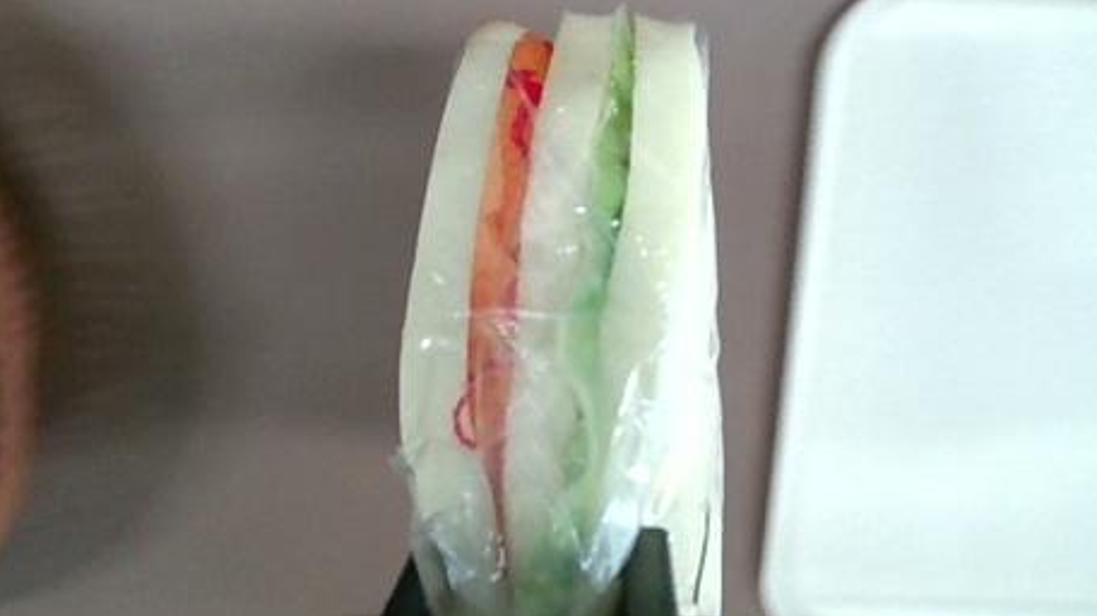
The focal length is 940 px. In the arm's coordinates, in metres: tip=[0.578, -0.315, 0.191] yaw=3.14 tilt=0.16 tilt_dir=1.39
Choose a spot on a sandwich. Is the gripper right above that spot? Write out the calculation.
Sandwich: at (556, 287)
Where the gripper would land: (548, 573)
Offset right in the image ≈ 0.004 m
Offset up in the image ≈ 0.057 m
Image right, in the arm's axes = (cos(yaw), sin(yaw)) = (cos(3.14), sin(3.14)) = (-1.000, 0.002)
Image up, in the arm's axes = (-sin(yaw), cos(yaw)) = (-0.002, -1.000)
Move = offset right · image right + offset up · image up = 0.004 · (-1.000, 0.002) + 0.057 · (-0.002, -1.000) = (-0.004, -0.057) m
New position = tip + move = (0.578, -0.315) + (-0.004, -0.057) = (0.574, -0.372) m
Distance to move = √((-0.004)² + (-0.057)²) = 0.057 m
Lined up (within 0.02 m)? 0.057 ≥ 0.02, so no
